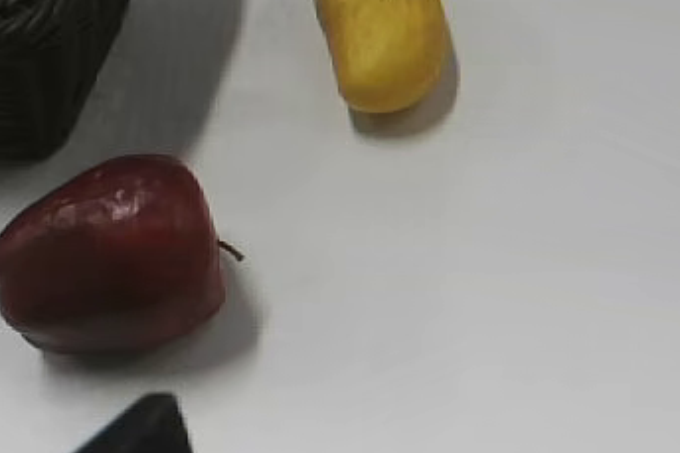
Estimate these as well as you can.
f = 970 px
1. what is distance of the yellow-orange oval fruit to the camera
about 0.441 m
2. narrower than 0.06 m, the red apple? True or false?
false
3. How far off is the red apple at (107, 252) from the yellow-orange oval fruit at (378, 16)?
about 0.174 m
